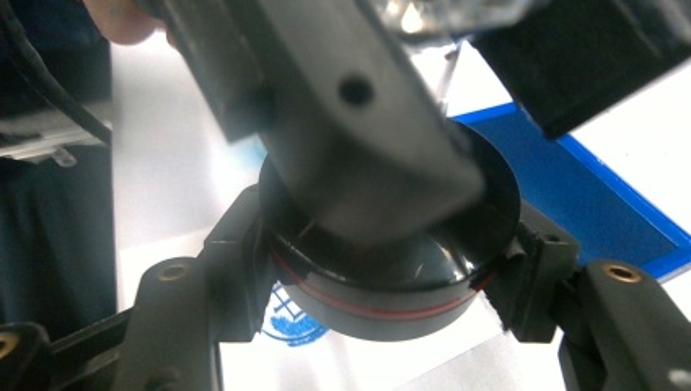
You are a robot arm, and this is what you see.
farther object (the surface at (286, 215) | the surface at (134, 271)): the surface at (134, 271)
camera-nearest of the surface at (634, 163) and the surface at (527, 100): the surface at (527, 100)
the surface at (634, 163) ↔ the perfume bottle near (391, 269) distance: 25.1 cm
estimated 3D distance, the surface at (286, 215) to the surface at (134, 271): 13.2 cm
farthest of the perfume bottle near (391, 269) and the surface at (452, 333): the surface at (452, 333)
